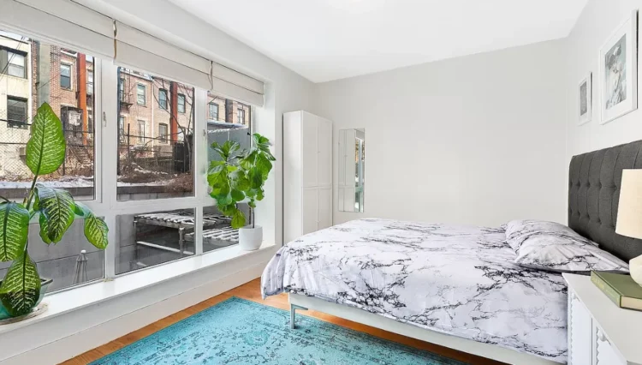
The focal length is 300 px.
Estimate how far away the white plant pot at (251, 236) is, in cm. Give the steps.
Edges: (249, 225), (249, 251)
True span ≈ 29.1 cm
Span in the image = 251 - 225 = 26 px
Depth = focal length * true span / span in the image = 300 * 29.1 / 26 = 335.8 cm
